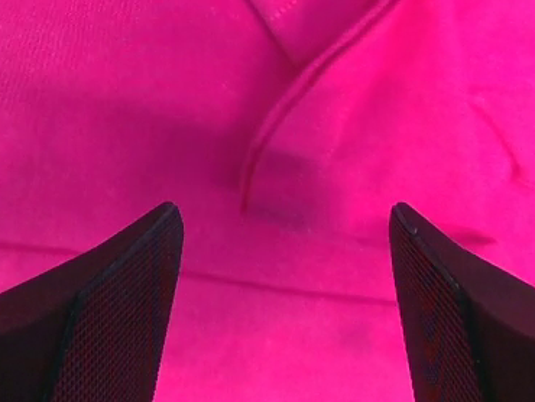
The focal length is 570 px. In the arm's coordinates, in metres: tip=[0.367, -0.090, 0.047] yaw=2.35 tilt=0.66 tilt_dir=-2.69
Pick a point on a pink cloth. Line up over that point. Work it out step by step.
Pink cloth: pixel (242, 7)
Going straight down, the gripper lands at: (265, 176)
Gap right in the image ≈ -0.006 m
Gap up in the image ≈ 0.051 m
Image right, in the arm's axes = (cos(yaw), sin(yaw)) = (cos(2.35), sin(2.35)) = (-0.703, 0.711)
Image up, in the arm's axes = (-sin(yaw), cos(yaw)) = (-0.711, -0.703)
Move = gap right × image right + gap up × image up = -0.006 × (-0.703, 0.711) + 0.051 × (-0.711, -0.703) = (-0.032, -0.040) m
Target = tip + move = (0.367, -0.090) + (-0.032, -0.040) = (0.335, -0.130) m
Distance to move = √((-0.032)² + (-0.040)²) = 0.051 m
Already lined up (within 0.02 m)? 0.051 ≥ 0.02, so no
